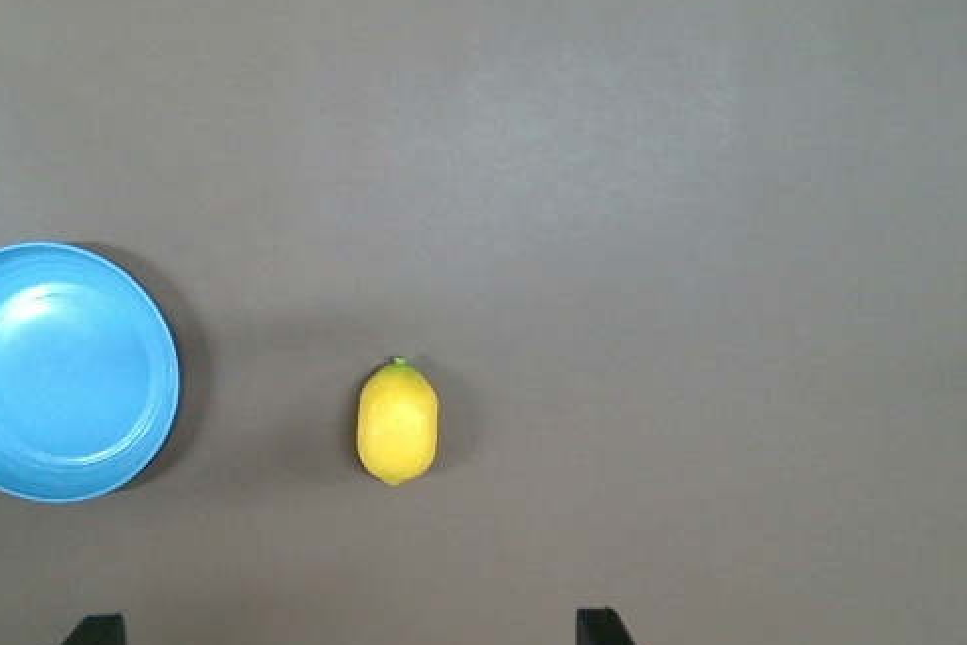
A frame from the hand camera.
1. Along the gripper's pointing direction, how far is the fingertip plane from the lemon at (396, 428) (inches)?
14.6 inches
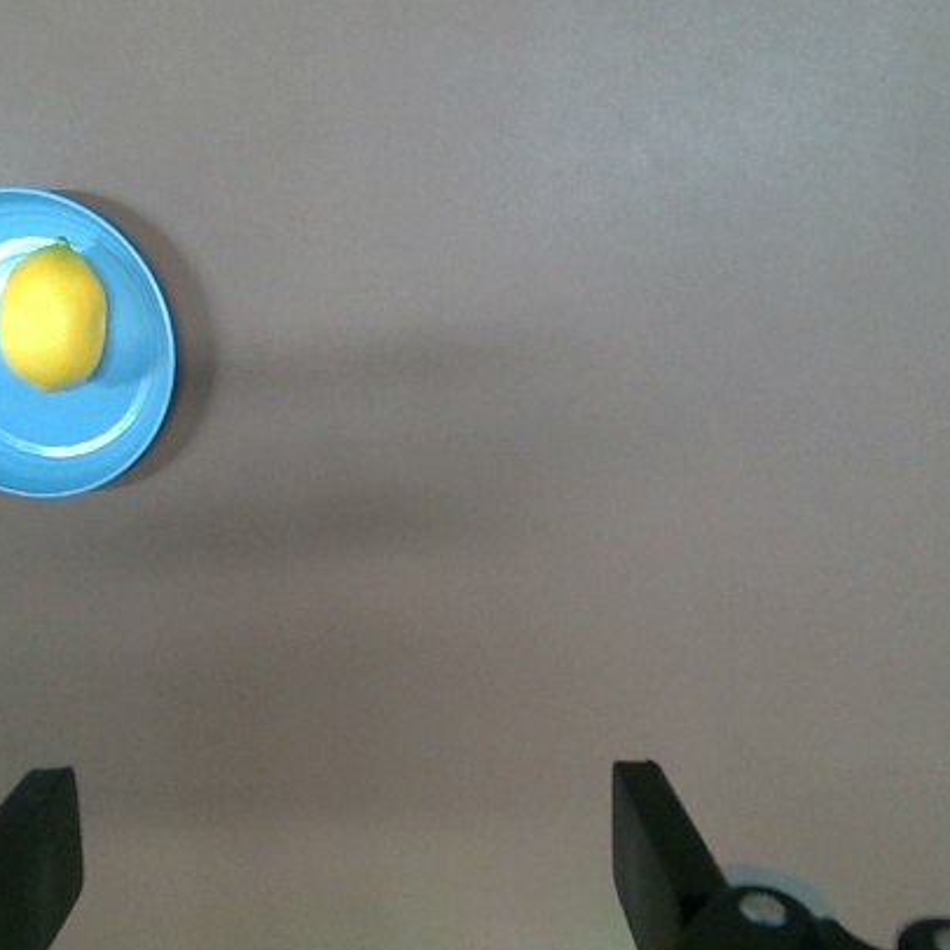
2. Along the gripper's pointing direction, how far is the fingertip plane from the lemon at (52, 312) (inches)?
14.9 inches
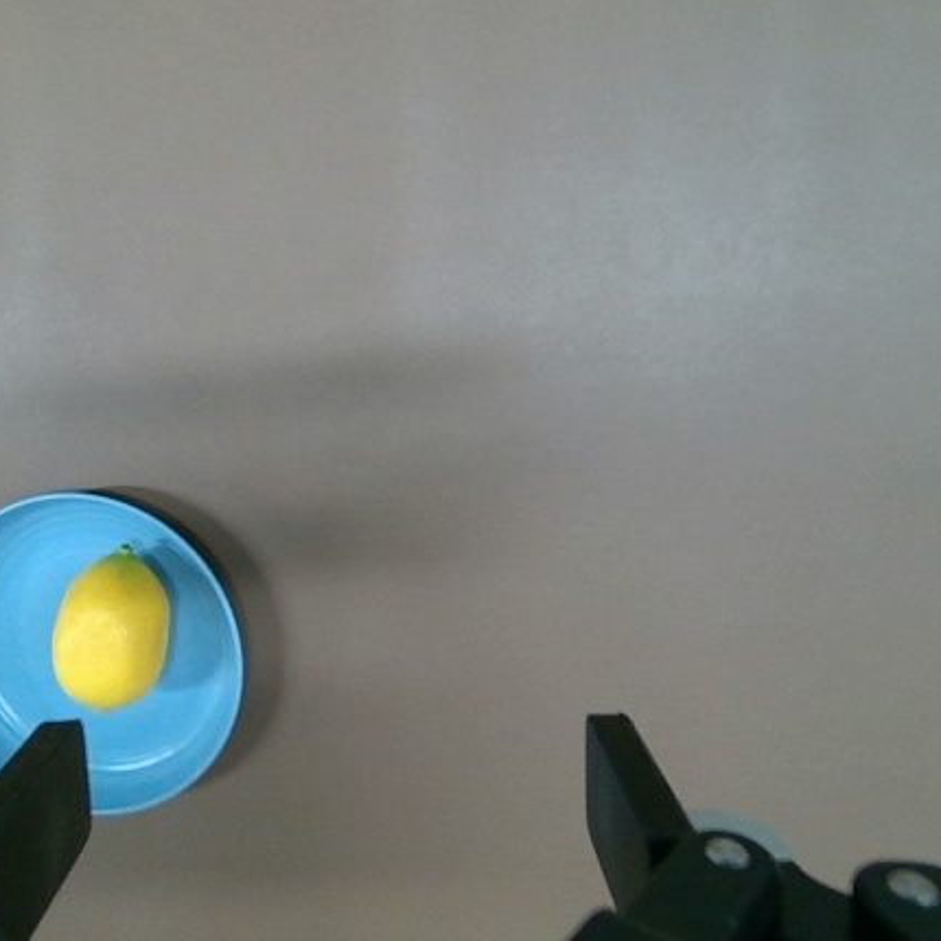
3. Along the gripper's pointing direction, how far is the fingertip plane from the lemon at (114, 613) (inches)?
11.2 inches
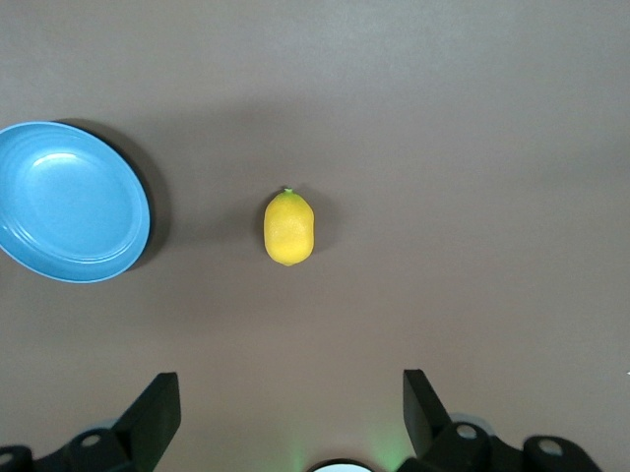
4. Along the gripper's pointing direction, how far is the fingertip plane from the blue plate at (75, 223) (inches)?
12.4 inches
